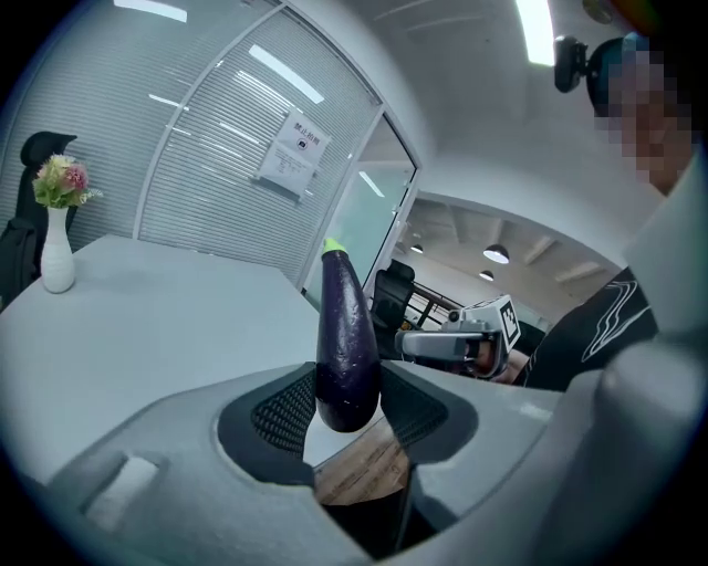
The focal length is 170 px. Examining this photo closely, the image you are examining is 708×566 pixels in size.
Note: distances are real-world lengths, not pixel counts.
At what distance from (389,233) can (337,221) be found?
2.650 ft

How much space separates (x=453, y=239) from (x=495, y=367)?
545.2 cm

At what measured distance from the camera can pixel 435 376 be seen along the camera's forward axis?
81mm

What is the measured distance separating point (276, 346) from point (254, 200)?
0.882m

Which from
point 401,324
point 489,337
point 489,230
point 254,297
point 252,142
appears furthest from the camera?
point 489,230

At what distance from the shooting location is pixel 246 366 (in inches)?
12.32

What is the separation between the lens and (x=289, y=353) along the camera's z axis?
418mm

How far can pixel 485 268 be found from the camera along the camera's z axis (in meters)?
4.234

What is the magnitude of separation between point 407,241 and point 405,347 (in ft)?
18.018

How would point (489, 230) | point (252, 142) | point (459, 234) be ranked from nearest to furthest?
point (252, 142), point (489, 230), point (459, 234)

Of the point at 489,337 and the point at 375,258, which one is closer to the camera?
the point at 489,337

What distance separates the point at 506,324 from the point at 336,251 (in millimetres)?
222

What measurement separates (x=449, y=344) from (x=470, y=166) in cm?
247.0

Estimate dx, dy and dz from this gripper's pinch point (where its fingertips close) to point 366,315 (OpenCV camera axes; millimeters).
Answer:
(2, -28, 12)

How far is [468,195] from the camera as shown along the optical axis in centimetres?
156.2

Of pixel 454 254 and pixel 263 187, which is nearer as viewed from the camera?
pixel 263 187

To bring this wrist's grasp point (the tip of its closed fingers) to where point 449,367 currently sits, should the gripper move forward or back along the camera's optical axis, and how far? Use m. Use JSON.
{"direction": "forward", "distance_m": 0.072}

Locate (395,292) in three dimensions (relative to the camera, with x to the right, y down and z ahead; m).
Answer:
(0.445, 0.119, 1.738)

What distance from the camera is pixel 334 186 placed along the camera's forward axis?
119.9 centimetres

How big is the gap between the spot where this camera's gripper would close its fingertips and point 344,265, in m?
0.072

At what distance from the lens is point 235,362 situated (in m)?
0.307

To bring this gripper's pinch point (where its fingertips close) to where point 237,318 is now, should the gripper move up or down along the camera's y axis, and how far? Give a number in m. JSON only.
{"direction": "down", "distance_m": 0.061}

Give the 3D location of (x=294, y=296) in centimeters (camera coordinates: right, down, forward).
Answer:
(-28.3, 7.5, 77.9)

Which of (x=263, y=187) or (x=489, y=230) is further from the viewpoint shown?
(x=489, y=230)

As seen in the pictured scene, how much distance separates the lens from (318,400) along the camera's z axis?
101mm

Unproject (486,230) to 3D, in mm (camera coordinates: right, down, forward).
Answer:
(3358, -1289, 3486)

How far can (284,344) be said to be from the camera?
443 mm
